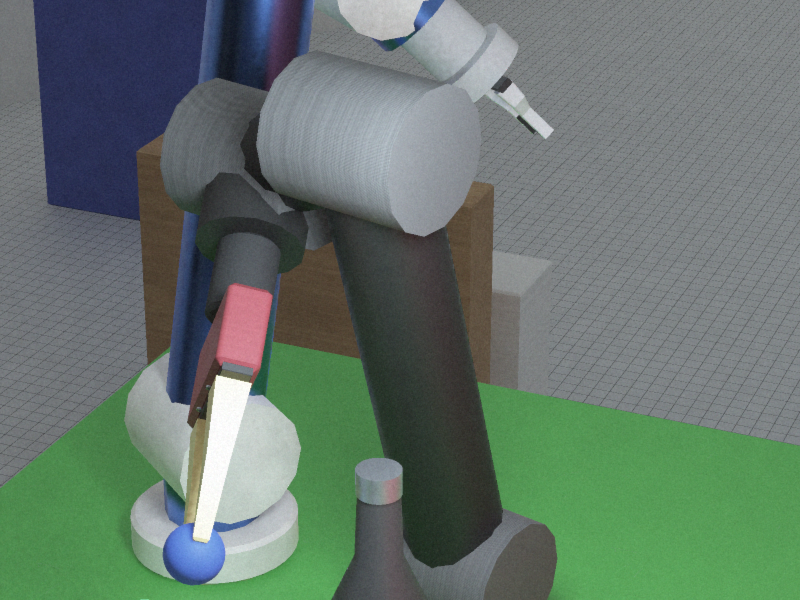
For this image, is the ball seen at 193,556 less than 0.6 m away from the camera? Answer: No
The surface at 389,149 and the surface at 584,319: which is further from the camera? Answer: The surface at 584,319
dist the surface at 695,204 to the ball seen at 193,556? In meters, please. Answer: ~2.87 m
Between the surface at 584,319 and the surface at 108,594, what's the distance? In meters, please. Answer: ~1.97 m
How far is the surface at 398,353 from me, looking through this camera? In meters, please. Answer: ~1.47 m
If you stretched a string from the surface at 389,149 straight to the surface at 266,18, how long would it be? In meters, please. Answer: ~0.34 m
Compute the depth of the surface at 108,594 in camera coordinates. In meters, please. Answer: ~1.77 m
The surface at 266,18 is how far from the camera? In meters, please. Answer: ~1.64 m
